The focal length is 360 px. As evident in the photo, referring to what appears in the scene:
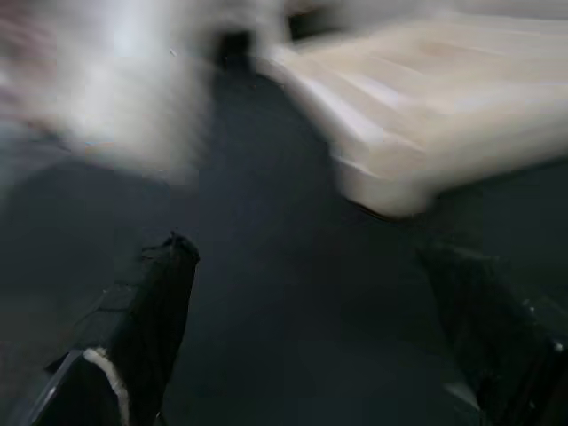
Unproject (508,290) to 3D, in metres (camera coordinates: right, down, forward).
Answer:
(0.044, 0.015, 0.069)

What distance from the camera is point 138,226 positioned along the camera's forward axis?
0.35 metres

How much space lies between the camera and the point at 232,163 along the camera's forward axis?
1.368ft

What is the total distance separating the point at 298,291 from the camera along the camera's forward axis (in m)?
0.24

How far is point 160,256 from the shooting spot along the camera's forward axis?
0.277ft

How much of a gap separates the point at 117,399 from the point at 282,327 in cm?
16.2

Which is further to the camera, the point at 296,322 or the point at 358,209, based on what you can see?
the point at 358,209

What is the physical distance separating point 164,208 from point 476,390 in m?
0.34

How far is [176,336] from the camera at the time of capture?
0.08m

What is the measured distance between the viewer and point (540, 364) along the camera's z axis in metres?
0.06

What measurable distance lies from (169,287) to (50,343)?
0.764 feet

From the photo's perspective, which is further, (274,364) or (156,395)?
(274,364)

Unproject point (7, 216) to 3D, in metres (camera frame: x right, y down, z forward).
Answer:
(-0.342, 0.000, 0.435)

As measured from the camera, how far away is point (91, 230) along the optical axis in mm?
363

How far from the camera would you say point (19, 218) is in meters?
0.42

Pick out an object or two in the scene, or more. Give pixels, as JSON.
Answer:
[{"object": "tabletop", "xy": [417, 133]}]

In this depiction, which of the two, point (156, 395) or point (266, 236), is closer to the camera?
point (156, 395)

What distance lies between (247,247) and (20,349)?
175 mm
